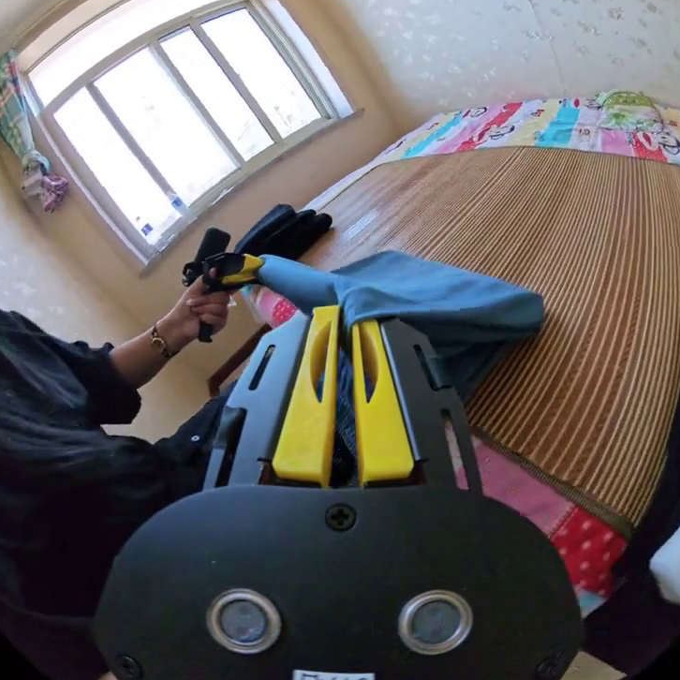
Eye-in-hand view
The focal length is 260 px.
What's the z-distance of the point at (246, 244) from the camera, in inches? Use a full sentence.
In this image, the depth of the point at (246, 244) is roughly 30.0 inches.

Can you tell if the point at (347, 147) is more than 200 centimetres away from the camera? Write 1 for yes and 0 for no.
0

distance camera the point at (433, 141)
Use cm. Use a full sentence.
The point at (433, 141) sits 95.0 centimetres from the camera.

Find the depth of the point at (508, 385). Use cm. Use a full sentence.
The distance between the lens and the point at (508, 385) is 26.6 centimetres.

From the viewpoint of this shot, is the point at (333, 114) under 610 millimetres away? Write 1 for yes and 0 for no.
0

